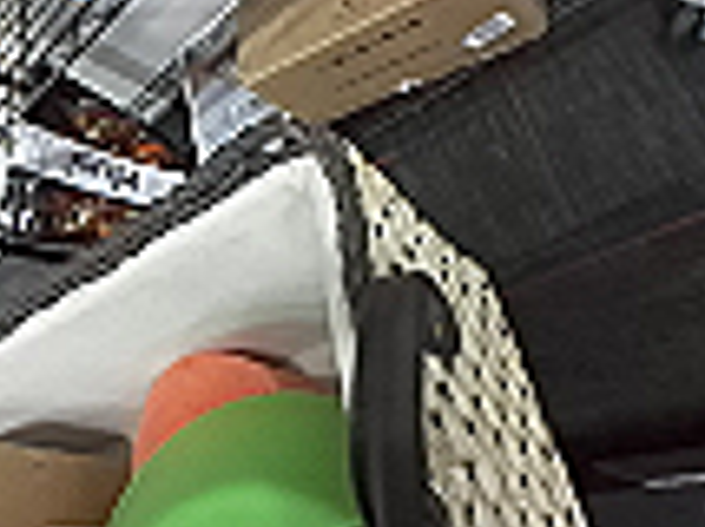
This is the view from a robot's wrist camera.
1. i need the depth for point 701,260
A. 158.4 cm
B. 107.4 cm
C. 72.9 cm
C.
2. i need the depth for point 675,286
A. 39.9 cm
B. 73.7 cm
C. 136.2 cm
B.
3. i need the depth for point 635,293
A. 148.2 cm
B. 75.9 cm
B.
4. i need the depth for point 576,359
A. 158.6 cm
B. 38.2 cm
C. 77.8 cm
C.
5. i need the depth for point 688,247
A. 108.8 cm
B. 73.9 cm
B.
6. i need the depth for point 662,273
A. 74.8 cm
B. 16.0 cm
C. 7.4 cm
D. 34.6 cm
A.
